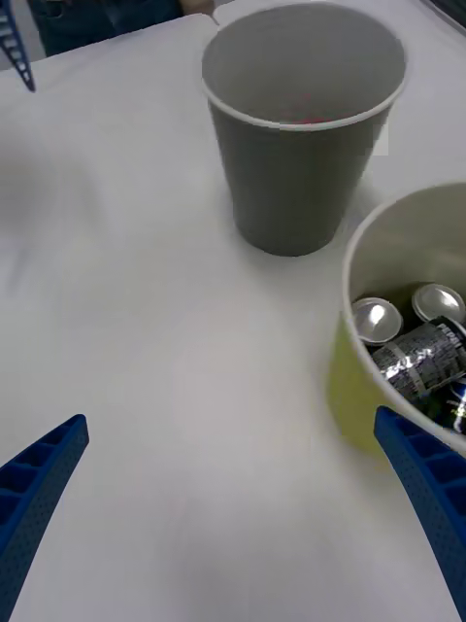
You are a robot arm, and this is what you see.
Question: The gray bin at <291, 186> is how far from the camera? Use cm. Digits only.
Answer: 40.3

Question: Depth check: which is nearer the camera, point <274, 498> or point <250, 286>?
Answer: point <274, 498>

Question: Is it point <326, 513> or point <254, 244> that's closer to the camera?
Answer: point <326, 513>

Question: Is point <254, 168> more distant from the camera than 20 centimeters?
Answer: Yep

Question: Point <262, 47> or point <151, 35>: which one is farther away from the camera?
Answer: point <151, 35>

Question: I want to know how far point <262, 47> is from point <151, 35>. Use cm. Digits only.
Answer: 51.8

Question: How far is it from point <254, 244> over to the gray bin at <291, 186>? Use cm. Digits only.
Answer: 14.7

